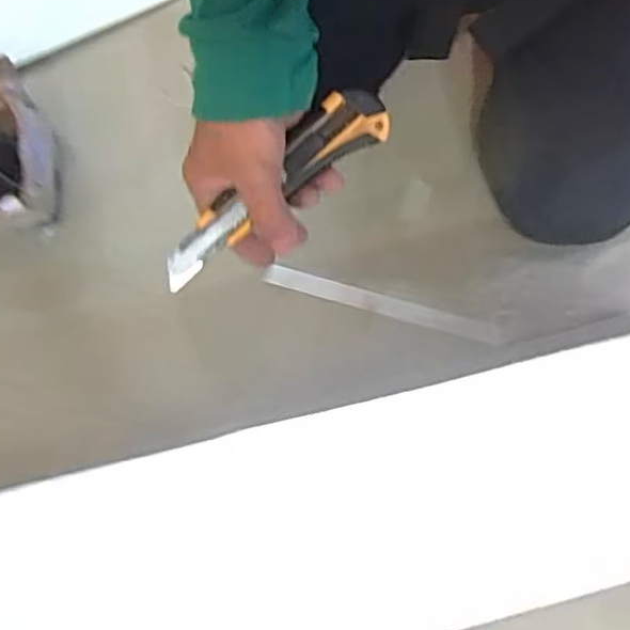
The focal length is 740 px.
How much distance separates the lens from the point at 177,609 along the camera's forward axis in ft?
1.338

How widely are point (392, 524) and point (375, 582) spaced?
0.030m

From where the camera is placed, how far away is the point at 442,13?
516mm

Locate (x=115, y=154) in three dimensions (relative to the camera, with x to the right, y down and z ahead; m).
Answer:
(-0.186, -0.151, 0.660)

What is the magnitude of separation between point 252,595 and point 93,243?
13.50 inches

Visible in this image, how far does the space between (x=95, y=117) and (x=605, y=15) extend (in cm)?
43.7

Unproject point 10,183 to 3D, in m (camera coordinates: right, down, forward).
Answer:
(-0.284, -0.124, 0.655)

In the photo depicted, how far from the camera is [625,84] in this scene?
1.679ft

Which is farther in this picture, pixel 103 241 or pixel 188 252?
pixel 103 241

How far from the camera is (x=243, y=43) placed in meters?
0.381

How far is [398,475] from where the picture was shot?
427 millimetres

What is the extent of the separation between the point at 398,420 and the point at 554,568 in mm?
107

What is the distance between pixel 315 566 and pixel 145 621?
0.092 metres

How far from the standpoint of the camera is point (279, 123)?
0.411 m

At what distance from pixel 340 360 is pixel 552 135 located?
10.24 inches

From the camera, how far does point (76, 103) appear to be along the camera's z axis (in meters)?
0.662

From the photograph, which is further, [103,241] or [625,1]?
[103,241]

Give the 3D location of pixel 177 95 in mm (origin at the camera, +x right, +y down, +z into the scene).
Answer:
(-134, -213, 682)

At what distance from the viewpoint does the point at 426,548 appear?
422 mm

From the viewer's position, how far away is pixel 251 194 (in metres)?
0.407
